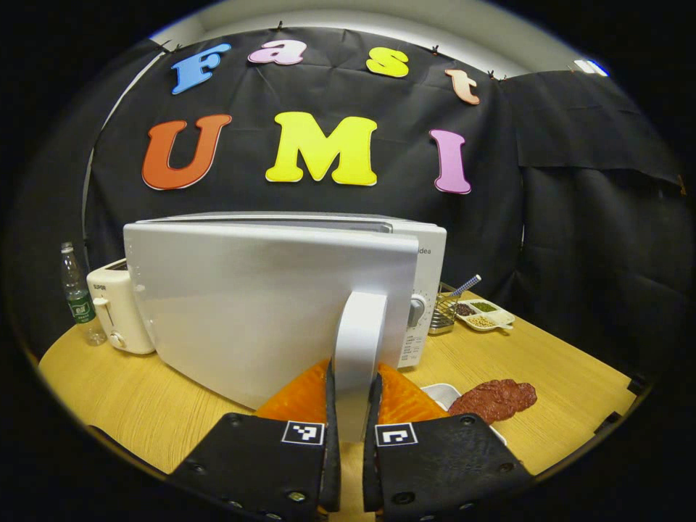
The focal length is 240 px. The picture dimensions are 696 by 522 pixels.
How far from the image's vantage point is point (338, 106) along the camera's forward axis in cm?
59.8

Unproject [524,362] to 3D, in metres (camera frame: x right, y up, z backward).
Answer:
(0.329, -0.215, -0.300)

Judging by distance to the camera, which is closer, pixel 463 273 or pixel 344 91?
pixel 344 91

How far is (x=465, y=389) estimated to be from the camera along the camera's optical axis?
260 millimetres

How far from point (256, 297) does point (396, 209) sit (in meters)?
0.63

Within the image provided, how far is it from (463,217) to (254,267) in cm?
79.7

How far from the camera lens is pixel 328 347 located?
0.13m

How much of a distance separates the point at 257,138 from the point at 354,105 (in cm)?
33.6

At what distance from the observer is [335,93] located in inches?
22.97

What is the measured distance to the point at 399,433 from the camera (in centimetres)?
5.7

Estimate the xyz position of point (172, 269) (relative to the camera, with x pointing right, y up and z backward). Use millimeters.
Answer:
(-134, -6, -140)

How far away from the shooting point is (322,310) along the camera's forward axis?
0.13m

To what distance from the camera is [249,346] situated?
144 millimetres

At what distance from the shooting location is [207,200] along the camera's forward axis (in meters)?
0.57

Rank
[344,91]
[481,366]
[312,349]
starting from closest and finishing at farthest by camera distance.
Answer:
1. [312,349]
2. [481,366]
3. [344,91]

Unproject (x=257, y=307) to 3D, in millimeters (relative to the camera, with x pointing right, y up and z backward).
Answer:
(-57, -32, -134)

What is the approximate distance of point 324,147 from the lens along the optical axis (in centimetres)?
61.9

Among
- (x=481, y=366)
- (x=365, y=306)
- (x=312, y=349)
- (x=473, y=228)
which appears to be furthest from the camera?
(x=473, y=228)

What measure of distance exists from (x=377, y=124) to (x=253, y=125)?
0.40 metres

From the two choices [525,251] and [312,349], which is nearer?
[312,349]

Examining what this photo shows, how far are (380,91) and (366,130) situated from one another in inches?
8.64

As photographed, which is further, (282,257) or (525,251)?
(525,251)

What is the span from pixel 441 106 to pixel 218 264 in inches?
38.17
